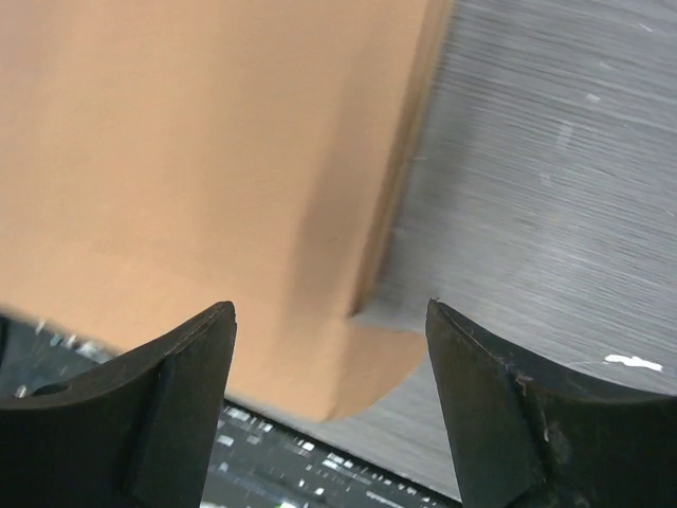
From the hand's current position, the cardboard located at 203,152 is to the left.
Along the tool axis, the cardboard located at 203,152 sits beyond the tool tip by 109 mm.
